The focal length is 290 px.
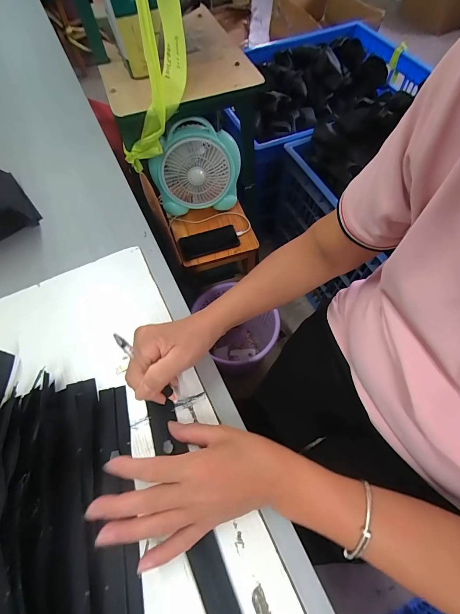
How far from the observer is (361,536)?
243 millimetres

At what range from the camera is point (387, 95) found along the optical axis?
121.4 cm

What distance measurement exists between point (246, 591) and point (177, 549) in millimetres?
75

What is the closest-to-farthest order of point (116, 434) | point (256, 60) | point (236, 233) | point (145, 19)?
1. point (116, 434)
2. point (145, 19)
3. point (236, 233)
4. point (256, 60)

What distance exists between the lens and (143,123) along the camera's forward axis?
624mm

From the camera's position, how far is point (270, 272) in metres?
0.390

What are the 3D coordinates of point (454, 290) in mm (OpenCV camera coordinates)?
(176, -13, 229)

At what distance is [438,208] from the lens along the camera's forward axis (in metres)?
0.216

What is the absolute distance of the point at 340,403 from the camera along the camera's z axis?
52.7 cm

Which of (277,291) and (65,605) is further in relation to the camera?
(277,291)

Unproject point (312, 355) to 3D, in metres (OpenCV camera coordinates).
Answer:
(0.155, 0.091, 0.548)

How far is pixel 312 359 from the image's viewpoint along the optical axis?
1.796 feet

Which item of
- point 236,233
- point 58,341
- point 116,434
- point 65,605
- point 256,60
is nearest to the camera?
point 65,605

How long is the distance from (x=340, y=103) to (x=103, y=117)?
988mm

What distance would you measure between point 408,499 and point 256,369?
2.574 feet

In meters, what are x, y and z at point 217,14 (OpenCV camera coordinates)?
(-0.049, -1.135, 1.135)

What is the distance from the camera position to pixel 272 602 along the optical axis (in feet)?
0.849

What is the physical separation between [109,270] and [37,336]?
0.125 meters

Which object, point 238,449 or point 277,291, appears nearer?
point 238,449

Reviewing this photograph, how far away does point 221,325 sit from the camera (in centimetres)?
34.9

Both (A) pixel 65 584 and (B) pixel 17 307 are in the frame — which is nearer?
(A) pixel 65 584

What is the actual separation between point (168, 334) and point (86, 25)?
0.851m

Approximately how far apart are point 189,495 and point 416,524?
19.2 cm
